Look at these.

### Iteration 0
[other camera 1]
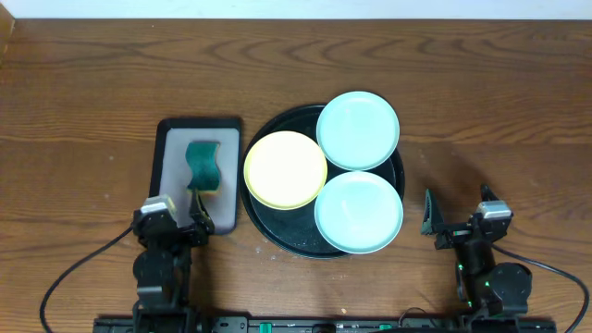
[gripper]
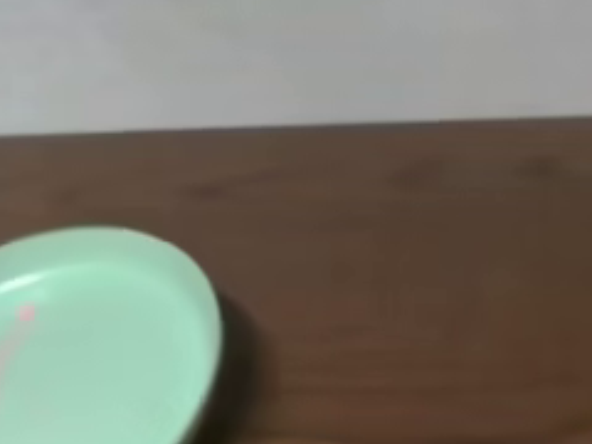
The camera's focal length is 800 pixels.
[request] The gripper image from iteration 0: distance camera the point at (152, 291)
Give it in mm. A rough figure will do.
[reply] roughly 379mm

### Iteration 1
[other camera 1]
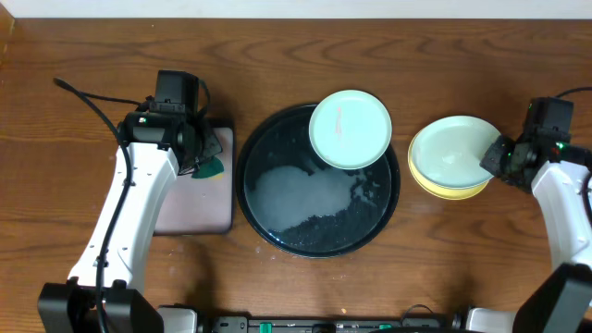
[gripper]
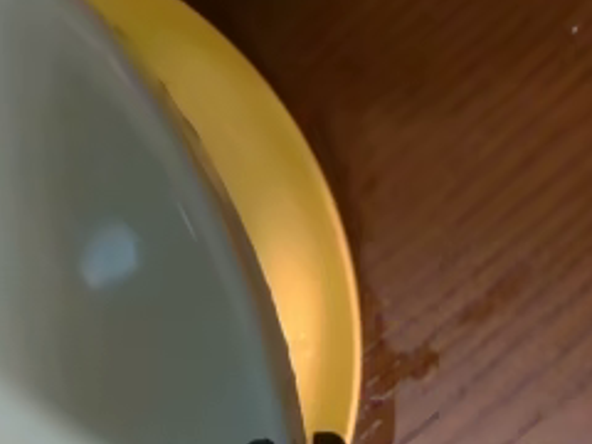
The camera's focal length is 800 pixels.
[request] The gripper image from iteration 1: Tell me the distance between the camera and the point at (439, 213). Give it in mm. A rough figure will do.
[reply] roughly 186mm
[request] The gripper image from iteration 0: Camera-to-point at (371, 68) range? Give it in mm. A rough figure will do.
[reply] roughly 600mm
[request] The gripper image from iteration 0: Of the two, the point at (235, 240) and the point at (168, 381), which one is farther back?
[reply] the point at (235, 240)
